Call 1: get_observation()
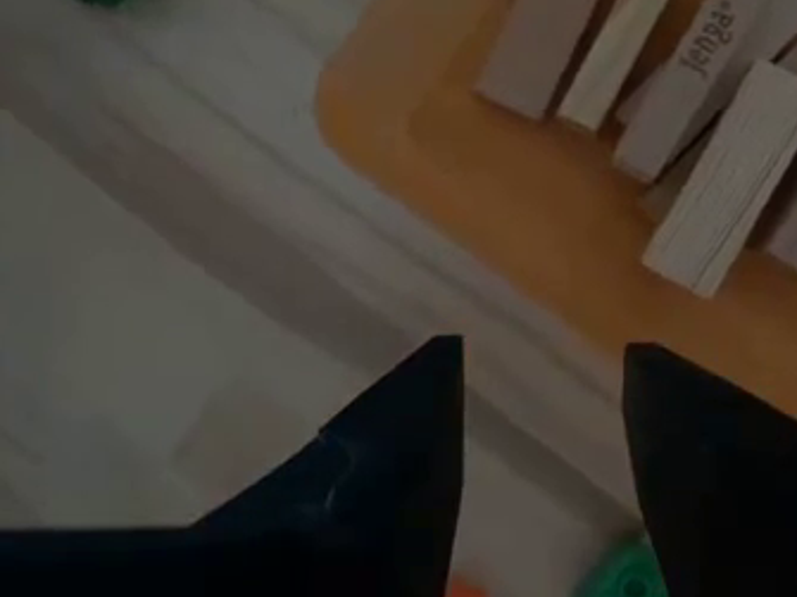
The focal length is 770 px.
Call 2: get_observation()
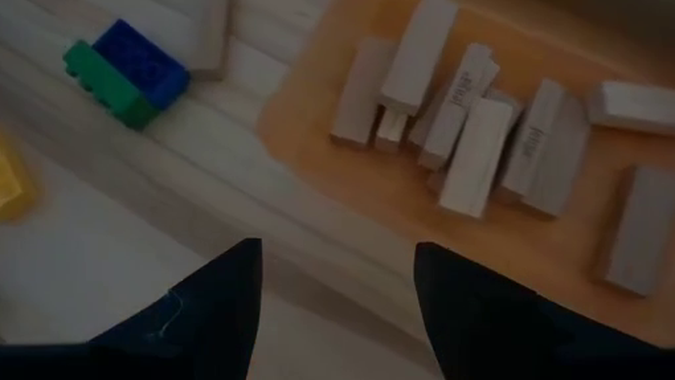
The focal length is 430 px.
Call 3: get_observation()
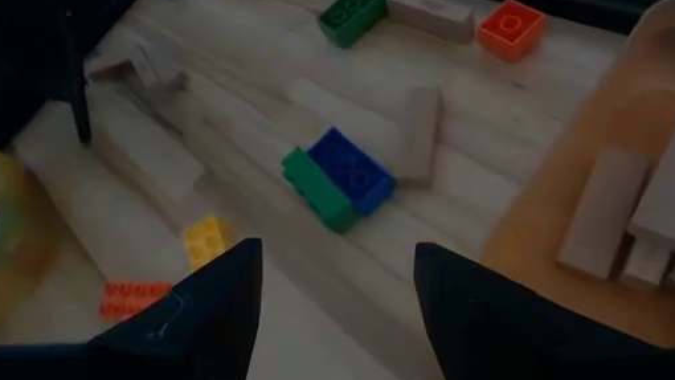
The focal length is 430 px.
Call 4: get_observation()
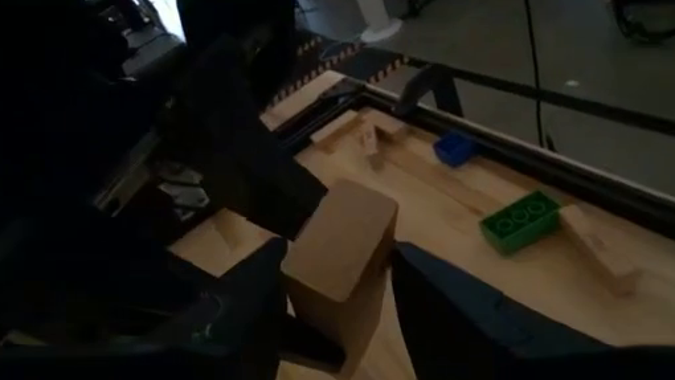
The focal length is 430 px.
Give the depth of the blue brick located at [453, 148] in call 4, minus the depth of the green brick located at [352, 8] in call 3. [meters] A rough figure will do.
0.11 meters
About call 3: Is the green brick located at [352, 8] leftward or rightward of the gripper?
Right
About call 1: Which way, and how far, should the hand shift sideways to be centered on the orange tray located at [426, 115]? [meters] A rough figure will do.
0.03 meters left
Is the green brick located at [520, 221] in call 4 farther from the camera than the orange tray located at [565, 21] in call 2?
Yep
